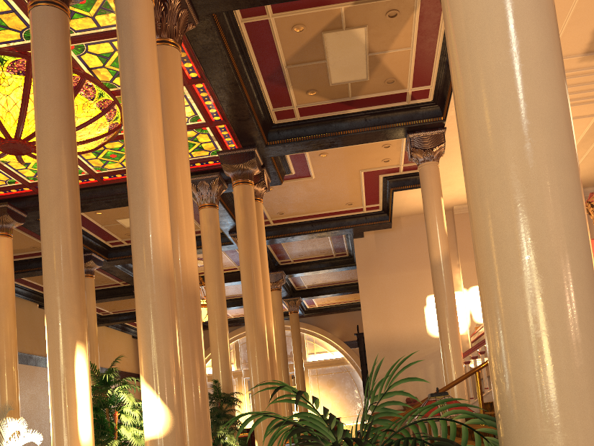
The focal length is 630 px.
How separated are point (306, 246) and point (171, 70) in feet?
36.5

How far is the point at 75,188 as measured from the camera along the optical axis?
19.9ft

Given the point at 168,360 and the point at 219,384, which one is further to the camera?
the point at 219,384

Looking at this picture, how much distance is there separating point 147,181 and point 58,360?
5.72 feet

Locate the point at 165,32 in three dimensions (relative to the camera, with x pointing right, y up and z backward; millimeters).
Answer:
(-1392, 1945, -7232)

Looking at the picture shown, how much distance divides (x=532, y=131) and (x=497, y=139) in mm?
99

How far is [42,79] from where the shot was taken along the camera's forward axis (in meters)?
6.26

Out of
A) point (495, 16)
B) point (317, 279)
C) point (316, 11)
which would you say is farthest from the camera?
point (317, 279)

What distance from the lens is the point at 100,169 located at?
11932 mm

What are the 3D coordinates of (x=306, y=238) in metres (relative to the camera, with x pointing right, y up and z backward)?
(0.23, -0.39, -16.10)

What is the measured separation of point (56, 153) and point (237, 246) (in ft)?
33.7

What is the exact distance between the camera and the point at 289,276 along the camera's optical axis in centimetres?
1971

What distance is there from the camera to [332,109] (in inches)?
420

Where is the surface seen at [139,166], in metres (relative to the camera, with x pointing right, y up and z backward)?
(-1.40, 0.48, -5.88)

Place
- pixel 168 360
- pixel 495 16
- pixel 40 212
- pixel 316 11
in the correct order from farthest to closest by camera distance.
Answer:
pixel 316 11, pixel 40 212, pixel 168 360, pixel 495 16

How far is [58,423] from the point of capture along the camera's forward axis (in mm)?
5274

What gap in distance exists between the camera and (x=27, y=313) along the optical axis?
1956 cm

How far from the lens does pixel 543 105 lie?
6.30 ft

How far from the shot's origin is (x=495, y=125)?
6.38 feet

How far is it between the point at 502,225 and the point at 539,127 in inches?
12.1

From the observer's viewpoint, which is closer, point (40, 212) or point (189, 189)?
point (40, 212)

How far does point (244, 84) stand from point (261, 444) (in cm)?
536

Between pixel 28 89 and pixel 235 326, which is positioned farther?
pixel 235 326
